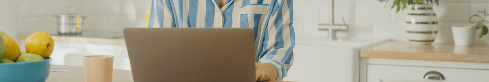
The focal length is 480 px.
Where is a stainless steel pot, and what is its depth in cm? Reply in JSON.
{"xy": [70, 24], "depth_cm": 302.0}
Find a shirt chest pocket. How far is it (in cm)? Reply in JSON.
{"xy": [254, 9], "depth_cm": 180.6}
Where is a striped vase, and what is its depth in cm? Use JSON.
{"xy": [421, 24], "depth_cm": 242.2}
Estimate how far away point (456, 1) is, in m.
2.561
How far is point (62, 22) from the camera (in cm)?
300.5
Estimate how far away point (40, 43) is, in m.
1.399
